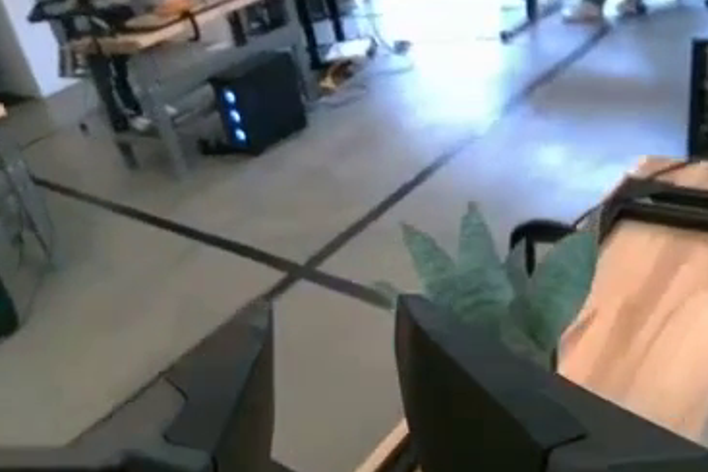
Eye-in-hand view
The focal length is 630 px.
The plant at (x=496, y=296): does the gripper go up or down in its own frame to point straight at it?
down
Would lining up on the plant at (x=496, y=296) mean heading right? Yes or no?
yes
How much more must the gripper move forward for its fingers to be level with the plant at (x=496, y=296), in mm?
roughly 348 millimetres
